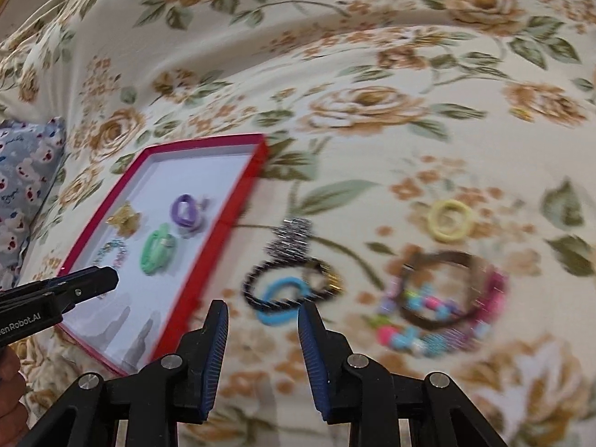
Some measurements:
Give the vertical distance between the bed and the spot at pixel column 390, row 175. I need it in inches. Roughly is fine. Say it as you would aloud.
zero inches
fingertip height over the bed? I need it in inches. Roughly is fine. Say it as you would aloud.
three inches
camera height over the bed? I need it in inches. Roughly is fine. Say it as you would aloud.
seven inches
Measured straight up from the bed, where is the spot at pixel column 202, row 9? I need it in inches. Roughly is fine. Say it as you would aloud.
seven inches
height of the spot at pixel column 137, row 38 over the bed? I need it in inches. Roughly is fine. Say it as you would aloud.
seven inches
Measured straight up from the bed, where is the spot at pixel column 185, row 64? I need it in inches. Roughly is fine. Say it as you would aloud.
three inches
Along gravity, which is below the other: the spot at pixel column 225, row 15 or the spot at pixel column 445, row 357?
the spot at pixel column 445, row 357
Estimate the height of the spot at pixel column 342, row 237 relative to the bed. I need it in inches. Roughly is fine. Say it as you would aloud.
zero inches
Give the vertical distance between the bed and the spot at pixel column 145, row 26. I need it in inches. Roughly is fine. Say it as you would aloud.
eight inches
